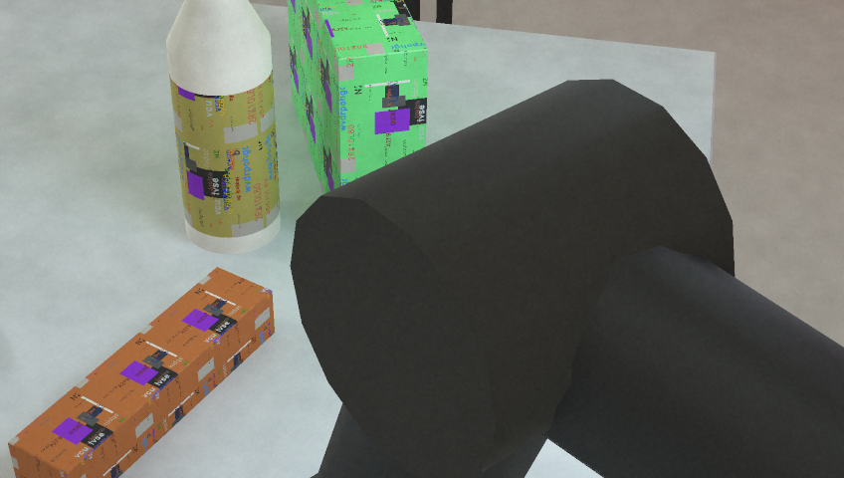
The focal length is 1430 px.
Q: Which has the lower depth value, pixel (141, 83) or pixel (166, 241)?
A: pixel (166, 241)
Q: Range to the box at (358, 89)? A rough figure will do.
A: about 94cm
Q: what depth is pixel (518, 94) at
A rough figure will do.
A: about 120cm
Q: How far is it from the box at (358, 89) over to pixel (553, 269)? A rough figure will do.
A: about 54cm
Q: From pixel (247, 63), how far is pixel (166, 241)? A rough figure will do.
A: about 17cm
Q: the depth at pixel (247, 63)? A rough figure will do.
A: about 94cm
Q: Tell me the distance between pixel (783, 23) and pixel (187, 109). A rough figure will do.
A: about 181cm
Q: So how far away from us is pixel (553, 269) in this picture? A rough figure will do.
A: about 42cm
